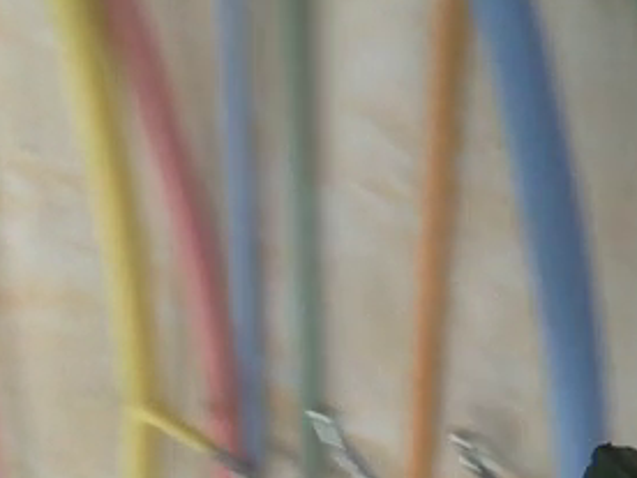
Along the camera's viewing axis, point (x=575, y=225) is 0.16 m out.
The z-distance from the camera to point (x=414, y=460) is 0.24 m.
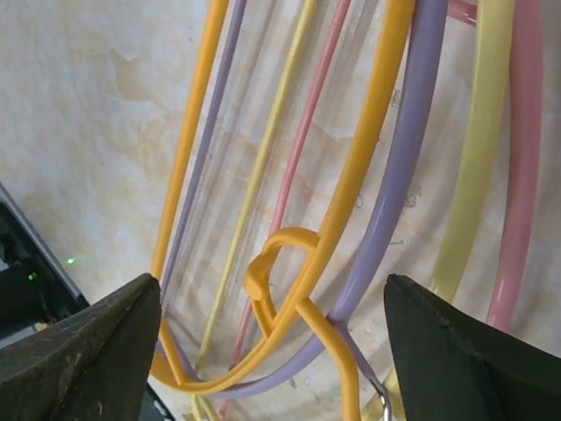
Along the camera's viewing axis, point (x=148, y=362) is 0.13 m out.
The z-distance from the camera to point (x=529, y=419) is 0.06 m.
